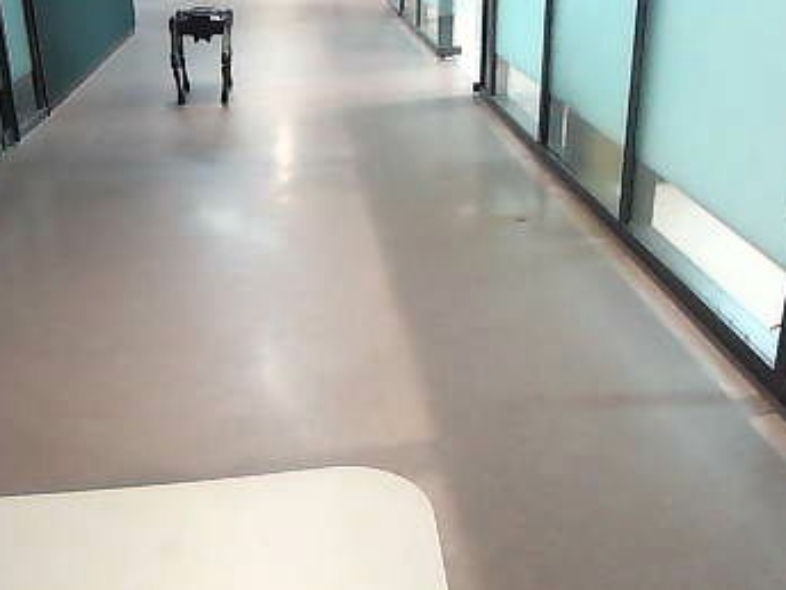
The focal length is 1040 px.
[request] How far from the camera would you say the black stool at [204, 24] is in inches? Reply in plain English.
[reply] Depth: 227.3 inches.
